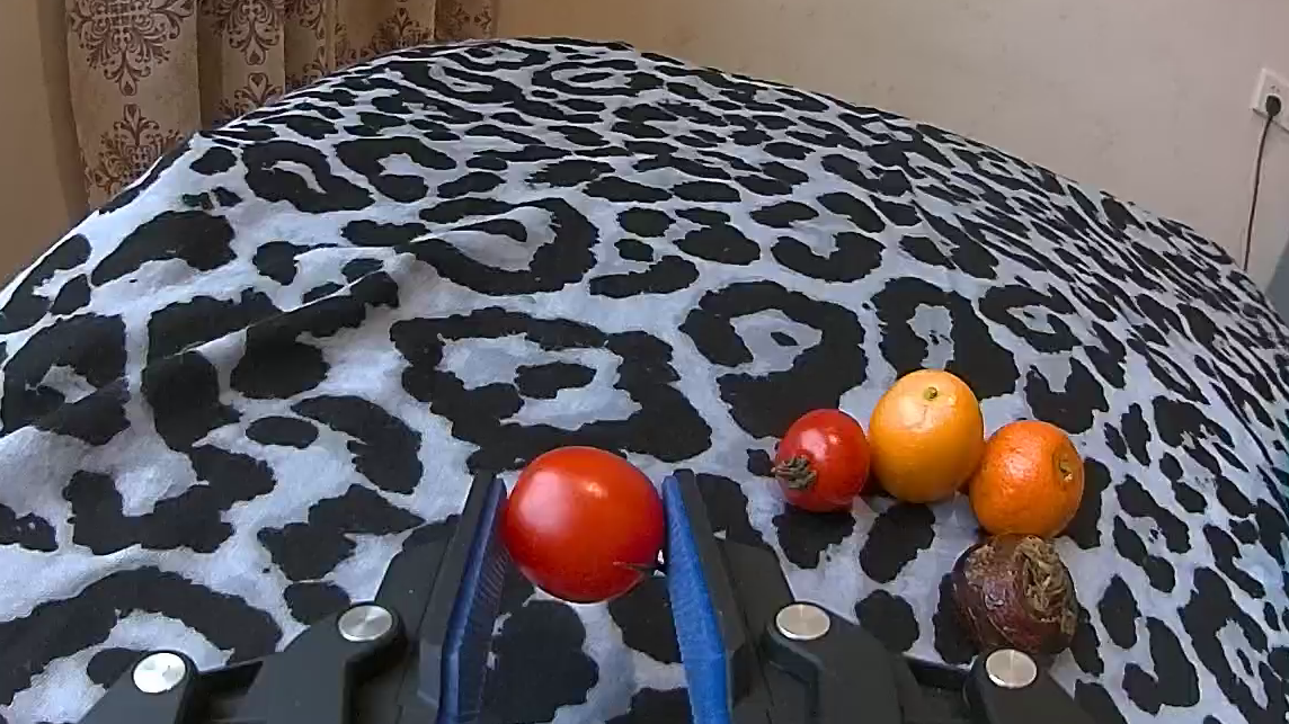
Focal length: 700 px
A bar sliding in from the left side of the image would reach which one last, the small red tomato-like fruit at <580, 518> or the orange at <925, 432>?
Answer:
the orange
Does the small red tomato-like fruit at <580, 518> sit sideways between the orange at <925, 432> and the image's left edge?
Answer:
yes
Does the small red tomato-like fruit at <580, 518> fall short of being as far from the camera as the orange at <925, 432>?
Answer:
yes
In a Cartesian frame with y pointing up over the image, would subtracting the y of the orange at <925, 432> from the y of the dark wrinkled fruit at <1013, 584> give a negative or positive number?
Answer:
negative
